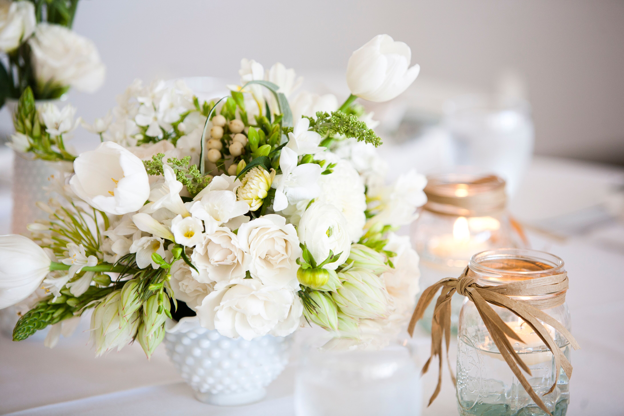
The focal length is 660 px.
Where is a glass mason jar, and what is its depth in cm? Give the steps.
Position in the image: (461, 227)
Opposite edges: (421, 323), (485, 173)
Apparent size = sqrt((485 - 421)^2 + (323 - 173)^2) = 163 px
Real size: about 16.0 cm
Depth = focal length * real size / apparent size = 660 * 16.0 / 163 = 64.8 cm
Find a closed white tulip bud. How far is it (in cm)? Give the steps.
Position in the image: (380, 69)
Opposite edges: (349, 87), (411, 53)
Apparent size = sqrt((411 - 349)^2 + (87 - 53)^2) = 71 px
Real size: about 5.1 cm
Depth = focal length * real size / apparent size = 660 * 5.1 / 71 = 47.4 cm
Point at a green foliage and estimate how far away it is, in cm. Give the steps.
Position in the image: (342, 126)
Opposite edges: (305, 116), (380, 138)
Apparent size = sqrt((380 - 305)^2 + (138 - 116)^2) = 78 px
Real size: about 5.5 cm
Depth = focal length * real size / apparent size = 660 * 5.5 / 78 = 46.5 cm
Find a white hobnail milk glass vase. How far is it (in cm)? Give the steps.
Position in the image: (224, 362)
Opposite edges: (167, 349), (278, 374)
Apparent size = sqrt((278 - 167)^2 + (374 - 349)^2) = 114 px
Real size: about 8.6 cm
Depth = focal length * real size / apparent size = 660 * 8.6 / 114 = 49.8 cm
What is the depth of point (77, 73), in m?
0.69
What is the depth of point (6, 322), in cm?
64.2
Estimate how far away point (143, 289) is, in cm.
45.4
